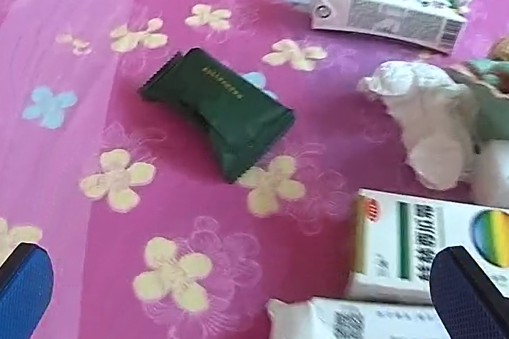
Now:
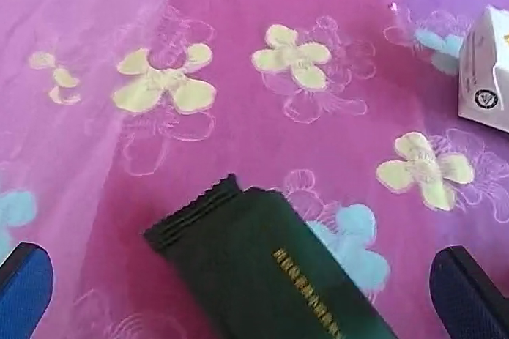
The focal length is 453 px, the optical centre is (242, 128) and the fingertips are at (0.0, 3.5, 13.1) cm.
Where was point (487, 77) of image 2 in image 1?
out of view
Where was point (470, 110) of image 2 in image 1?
[317, 22]
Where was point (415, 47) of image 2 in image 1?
[285, 3]
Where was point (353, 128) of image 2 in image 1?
[246, 44]
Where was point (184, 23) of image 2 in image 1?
[145, 9]
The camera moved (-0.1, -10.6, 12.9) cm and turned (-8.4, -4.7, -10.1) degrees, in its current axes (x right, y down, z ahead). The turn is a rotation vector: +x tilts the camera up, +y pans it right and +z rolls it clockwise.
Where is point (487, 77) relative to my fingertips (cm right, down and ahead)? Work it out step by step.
Same point in image 1: out of view, so can't triangulate
Depth ≈ 17.0 cm
Right of the camera ≈ 10.4 cm
Down from the camera ≈ -2.2 cm
Offset = (right, down, depth) - fingertips = (10.4, -2.2, 17.0) - (0.0, 3.5, 13.1) = (10.4, -5.7, 3.9) cm
Would closing now pinch that exact spot? no
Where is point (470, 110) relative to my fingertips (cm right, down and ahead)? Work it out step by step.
Same point in image 1: (317, 22)
Lens distortion: noticeable, but triangulation still works here
Corrected for the turn = (317, 22) rotated by (8.4, 4.7, 10.1) degrees = (385, -34)
Shift in y = -34 - 110 = -144 px
Pixels from centre = -34 - 128 = -162 px
Depth = (focal length × move down - pixels from centre × move ahead) / shift = (453 × (-10.6) - (-162) × 12.9) / (-144) = (-4801.8 - (-2089.8)) / (-144) = -2712 / (-144) = 18.8 cm
Right of the camera ≈ 10.5 cm
Down from the camera ≈ -0.8 cm
Offset = (right, down, depth) - fingertips = (10.5, -0.8, 18.8) - (0.0, 3.5, 13.1) = (10.5, -4.3, 5.7) cm
Would closing now pinch that exact spot? no
